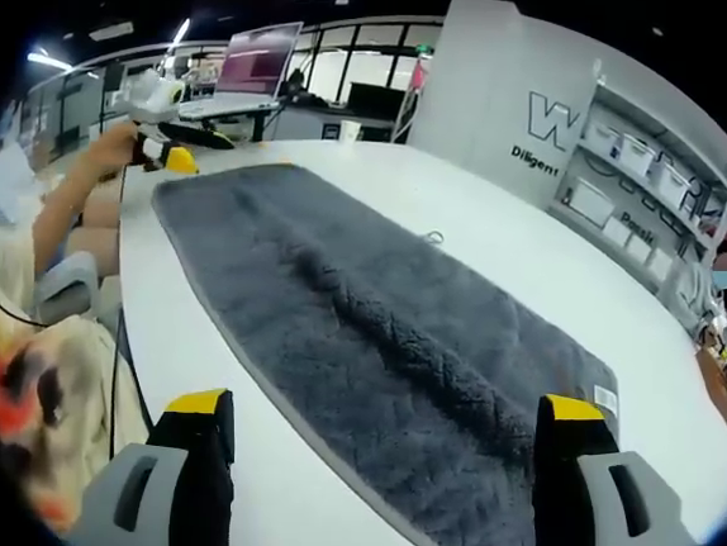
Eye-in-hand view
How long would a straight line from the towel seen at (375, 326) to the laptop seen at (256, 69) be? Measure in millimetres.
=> approximately 765 mm
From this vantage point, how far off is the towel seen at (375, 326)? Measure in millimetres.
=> approximately 222 mm
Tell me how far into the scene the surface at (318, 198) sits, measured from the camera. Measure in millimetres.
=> approximately 420 mm
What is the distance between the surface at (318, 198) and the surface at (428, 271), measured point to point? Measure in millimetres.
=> approximately 219 mm
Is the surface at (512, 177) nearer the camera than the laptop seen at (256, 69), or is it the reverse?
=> the laptop seen at (256, 69)
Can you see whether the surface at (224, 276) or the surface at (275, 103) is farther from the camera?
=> the surface at (275, 103)
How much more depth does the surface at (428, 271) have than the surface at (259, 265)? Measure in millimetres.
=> approximately 56 mm
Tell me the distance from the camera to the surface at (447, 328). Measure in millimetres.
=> approximately 243 mm
